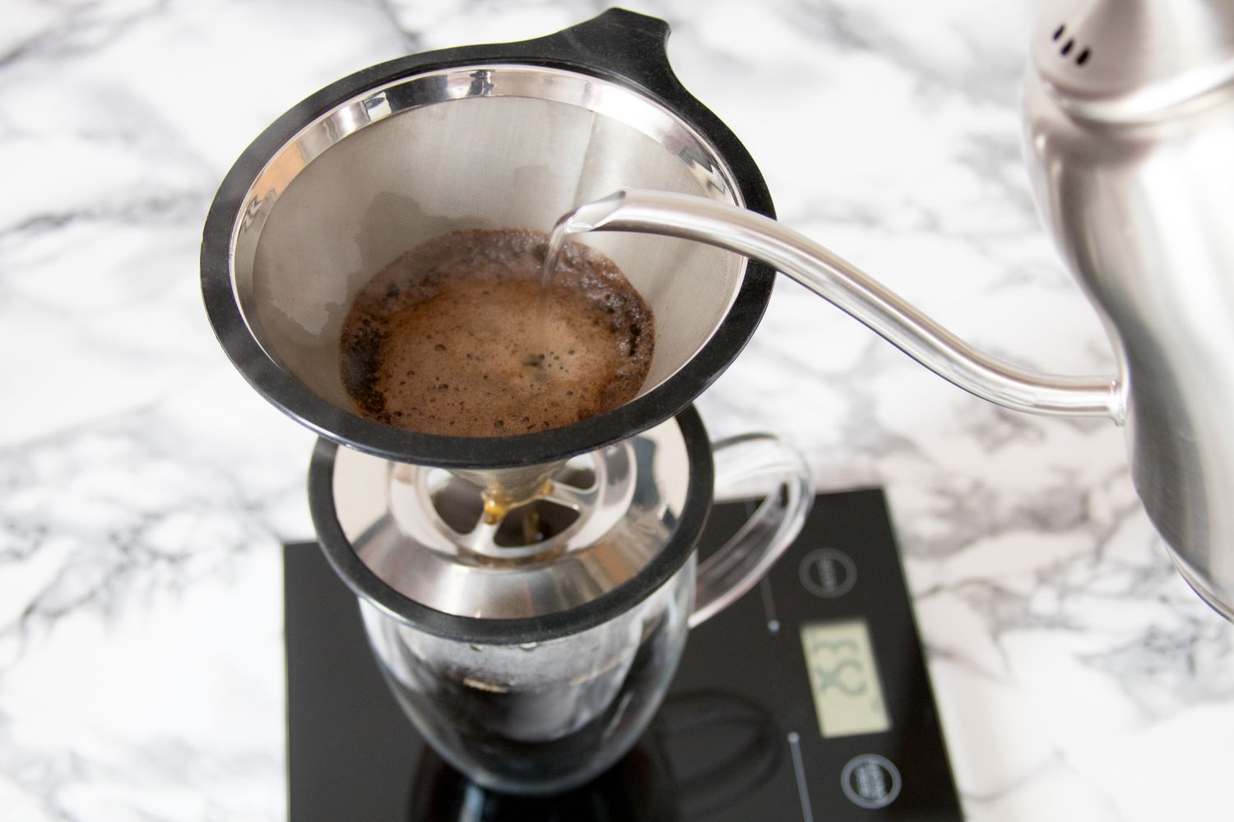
the stainless steel pour-over cone at (478, 177) broader than 10 centimeters
(yes/no)
yes
How far does the glass carafe handle at (759, 525) lie from the point of view of this shot?
about 52.2 centimeters
Give me the range from the camera to the stainless steel pour-over cone at (478, 177).
about 44.5 centimeters
I'd like the distance from the camera to the scale display screen at (844, 678).
about 53.0 centimeters
Estimate the physical length of the coffee grounds at (495, 338) from the picture.
about 7.5 centimeters
